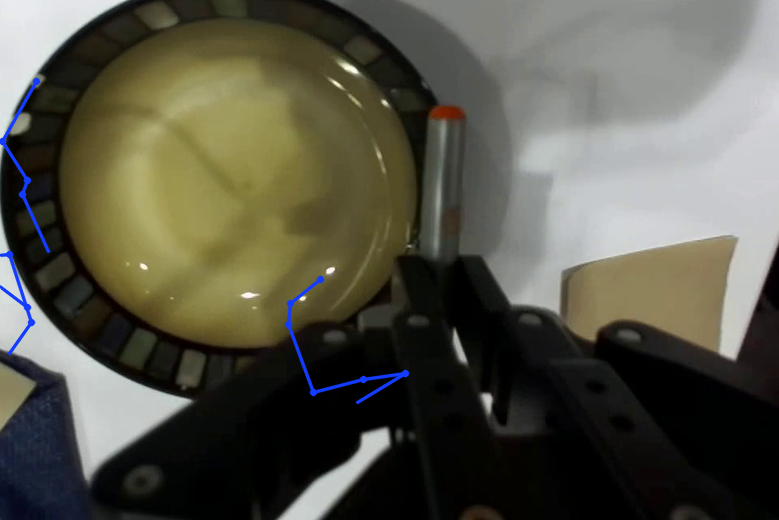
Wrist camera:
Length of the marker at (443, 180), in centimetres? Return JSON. {"value_cm": 4.2}
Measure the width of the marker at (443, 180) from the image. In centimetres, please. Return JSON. {"value_cm": 1.1}
